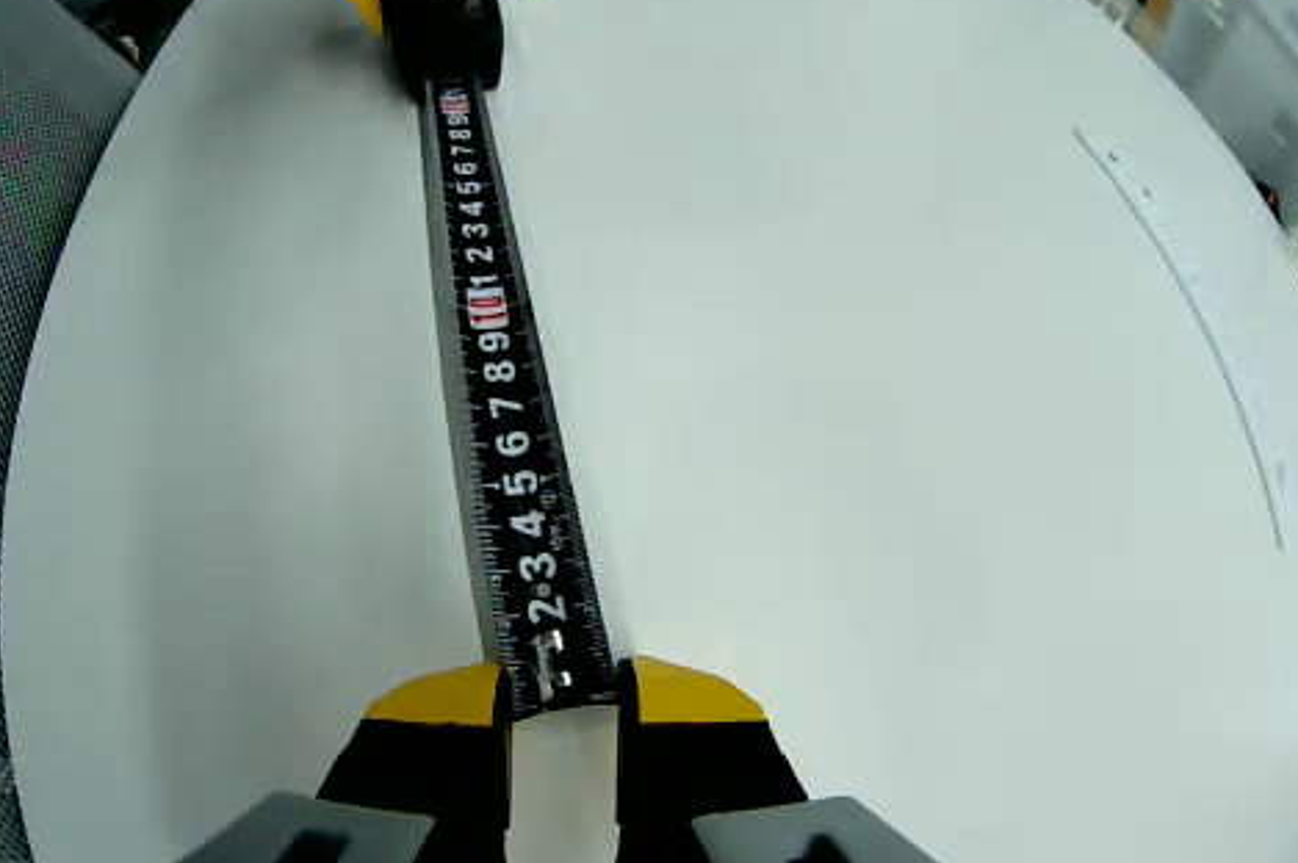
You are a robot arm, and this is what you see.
> For the tape measure, is its width over 60mm?
No.
> How far does the camera sit from the tape measure? Tell me briefly.
Looking through the camera, the tape measure is about 135mm away.
